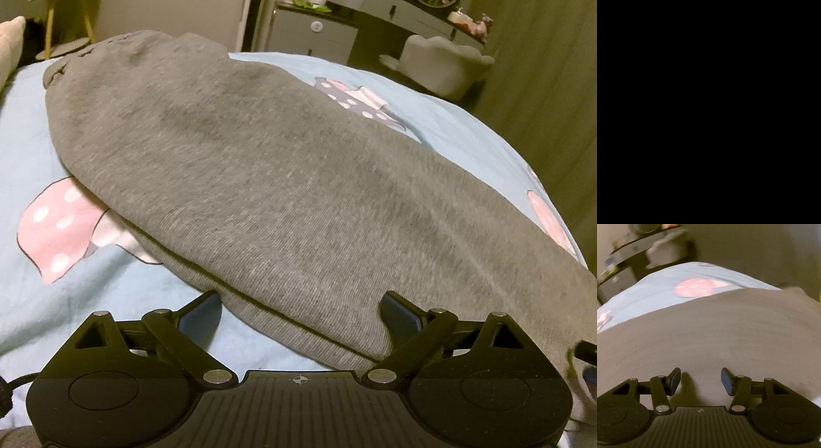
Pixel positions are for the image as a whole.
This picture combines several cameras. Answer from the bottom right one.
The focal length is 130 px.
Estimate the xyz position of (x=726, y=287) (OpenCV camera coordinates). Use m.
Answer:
(0.045, -0.119, 0.301)

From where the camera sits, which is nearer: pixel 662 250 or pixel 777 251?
pixel 777 251

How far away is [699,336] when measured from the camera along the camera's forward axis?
20.0cm

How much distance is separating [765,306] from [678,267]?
0.417 metres

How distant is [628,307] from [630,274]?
3.525 ft

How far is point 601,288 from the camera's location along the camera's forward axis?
2.981 feet

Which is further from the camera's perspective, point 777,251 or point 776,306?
point 777,251

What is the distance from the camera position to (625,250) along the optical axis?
871 mm

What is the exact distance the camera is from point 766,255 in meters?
0.717

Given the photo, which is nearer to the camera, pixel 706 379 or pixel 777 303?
pixel 706 379

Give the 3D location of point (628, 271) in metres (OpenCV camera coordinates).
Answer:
(-0.820, -0.676, 1.016)

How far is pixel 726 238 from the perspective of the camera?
2.781 feet

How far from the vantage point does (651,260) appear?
1037mm

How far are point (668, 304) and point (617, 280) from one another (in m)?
1.200

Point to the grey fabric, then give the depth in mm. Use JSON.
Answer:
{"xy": [698, 331], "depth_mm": 206}

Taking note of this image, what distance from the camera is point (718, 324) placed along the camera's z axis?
8.29 inches

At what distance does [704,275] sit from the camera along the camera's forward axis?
14.70 inches

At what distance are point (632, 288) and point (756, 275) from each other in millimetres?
887
